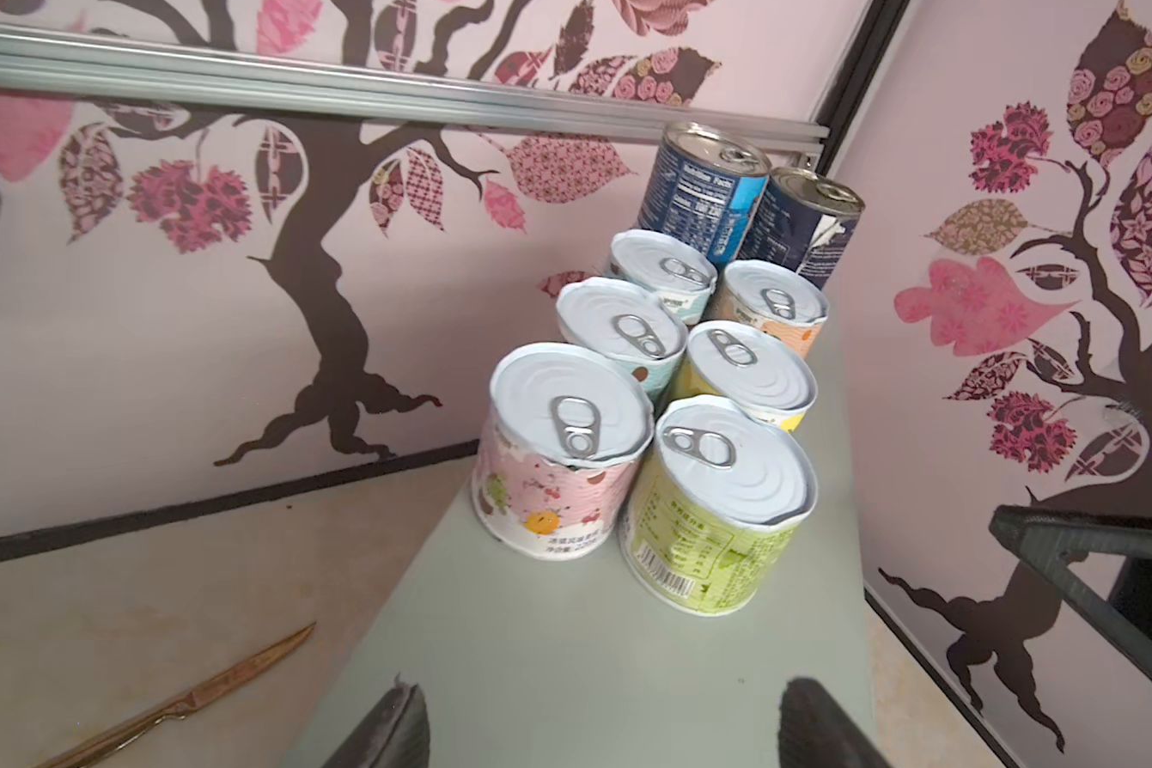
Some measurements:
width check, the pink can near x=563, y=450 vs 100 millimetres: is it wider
nope

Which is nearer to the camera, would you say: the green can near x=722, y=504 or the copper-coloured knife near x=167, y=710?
The green can is closest.

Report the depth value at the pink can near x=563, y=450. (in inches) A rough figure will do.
It's roughly 9 inches from the lens.

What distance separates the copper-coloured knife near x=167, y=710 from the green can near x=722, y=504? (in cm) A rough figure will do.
~52 centimetres

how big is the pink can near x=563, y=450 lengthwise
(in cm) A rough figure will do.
Best guess, 9 centimetres.

